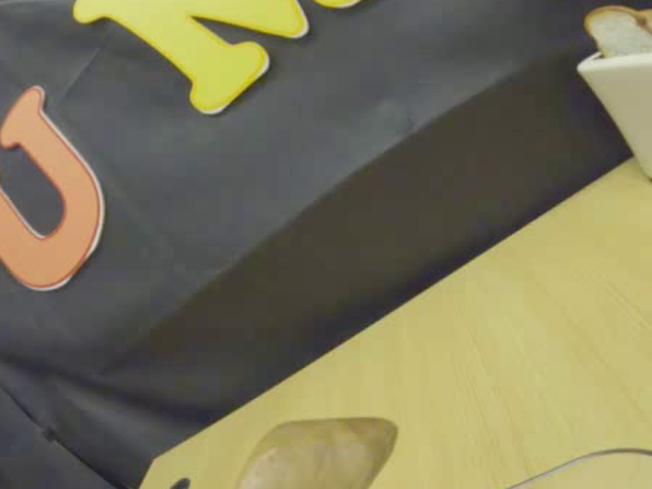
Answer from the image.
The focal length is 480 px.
Question: How do the spot at [619, 181] and the spot at [31, 250] compare, which is closer to the camera?
Options: the spot at [31, 250] | the spot at [619, 181]
Answer: the spot at [619, 181]

Question: How do the spot at [308, 234] and the spot at [69, 343] compare, which is closer to the camera?
Options: the spot at [308, 234] | the spot at [69, 343]
Answer: the spot at [308, 234]

Question: How do the spot at [10, 248] and the spot at [550, 244] compare, which is closer to the camera?
Options: the spot at [10, 248] | the spot at [550, 244]
Answer: the spot at [550, 244]

Question: Estimate the camera's range to the spot at [203, 380].
Options: 321.9cm | 669.7cm | 154.8cm | 74.4cm
Answer: 74.4cm

Question: Between the spot at [308, 234] and the spot at [203, 380], what's the distance?
Options: 10.8cm | 15.9cm | 34.4cm | 23.4cm
Answer: 34.4cm

